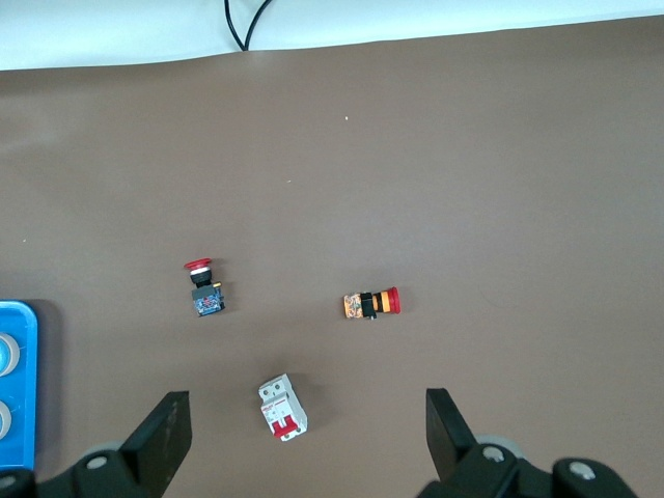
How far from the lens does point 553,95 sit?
1.968 feet

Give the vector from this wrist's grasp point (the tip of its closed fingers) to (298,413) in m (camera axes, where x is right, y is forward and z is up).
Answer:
(-0.038, 0.377, -0.160)

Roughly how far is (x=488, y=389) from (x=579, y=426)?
0.464 ft

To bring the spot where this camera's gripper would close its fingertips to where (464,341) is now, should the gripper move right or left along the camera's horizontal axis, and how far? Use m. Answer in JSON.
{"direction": "right", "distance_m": 0.200}

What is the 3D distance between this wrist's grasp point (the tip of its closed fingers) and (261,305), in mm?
434

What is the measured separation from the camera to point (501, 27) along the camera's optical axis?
60.6 centimetres

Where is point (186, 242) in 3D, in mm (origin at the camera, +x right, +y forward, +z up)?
(-219, 593, 13)

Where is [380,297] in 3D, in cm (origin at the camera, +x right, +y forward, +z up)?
(6.4, 56.1, -6.5)

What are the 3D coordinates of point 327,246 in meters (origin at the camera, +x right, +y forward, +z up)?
(-0.010, 0.591, 0.006)

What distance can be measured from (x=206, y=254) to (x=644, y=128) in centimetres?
68.0

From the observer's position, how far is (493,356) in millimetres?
580

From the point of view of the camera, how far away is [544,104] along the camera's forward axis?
59.9 cm

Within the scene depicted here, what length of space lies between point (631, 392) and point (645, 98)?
437 millimetres

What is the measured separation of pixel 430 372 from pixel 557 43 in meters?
0.533

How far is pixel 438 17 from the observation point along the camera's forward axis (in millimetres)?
603

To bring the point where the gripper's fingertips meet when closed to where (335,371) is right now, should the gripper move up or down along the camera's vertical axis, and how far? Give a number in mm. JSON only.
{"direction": "down", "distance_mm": 116}

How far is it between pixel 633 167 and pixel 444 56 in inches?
12.88

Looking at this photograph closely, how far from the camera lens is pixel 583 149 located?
0.595m

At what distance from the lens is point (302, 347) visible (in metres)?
0.583

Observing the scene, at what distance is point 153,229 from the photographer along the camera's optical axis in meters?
0.594

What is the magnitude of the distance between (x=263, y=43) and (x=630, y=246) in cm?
62.8

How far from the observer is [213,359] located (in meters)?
0.583
